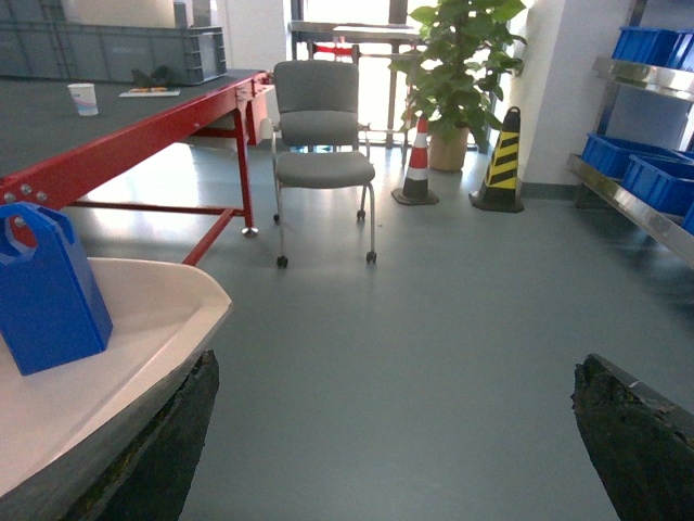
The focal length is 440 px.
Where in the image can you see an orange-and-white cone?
(416, 164)

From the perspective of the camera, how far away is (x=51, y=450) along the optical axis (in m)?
0.196

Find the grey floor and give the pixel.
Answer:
[435, 327]

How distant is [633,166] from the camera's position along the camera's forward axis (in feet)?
7.537

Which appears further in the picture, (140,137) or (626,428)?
(140,137)

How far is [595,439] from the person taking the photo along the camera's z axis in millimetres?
90

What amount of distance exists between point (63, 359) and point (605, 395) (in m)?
0.276

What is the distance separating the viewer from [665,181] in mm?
2031

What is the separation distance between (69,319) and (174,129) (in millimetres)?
1404

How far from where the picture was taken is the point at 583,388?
0.310 feet

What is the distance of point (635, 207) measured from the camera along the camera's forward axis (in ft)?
7.180

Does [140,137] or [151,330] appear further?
[140,137]

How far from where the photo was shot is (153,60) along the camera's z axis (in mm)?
1911

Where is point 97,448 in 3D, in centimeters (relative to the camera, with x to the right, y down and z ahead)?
(-4.1, 2.8, 6.8)

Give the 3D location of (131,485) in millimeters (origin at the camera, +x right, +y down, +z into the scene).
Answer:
(-35, 34, 67)

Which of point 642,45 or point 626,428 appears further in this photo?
point 642,45

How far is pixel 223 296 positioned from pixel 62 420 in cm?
12.7

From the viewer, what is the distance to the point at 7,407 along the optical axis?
22.6cm

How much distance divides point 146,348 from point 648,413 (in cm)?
25.7
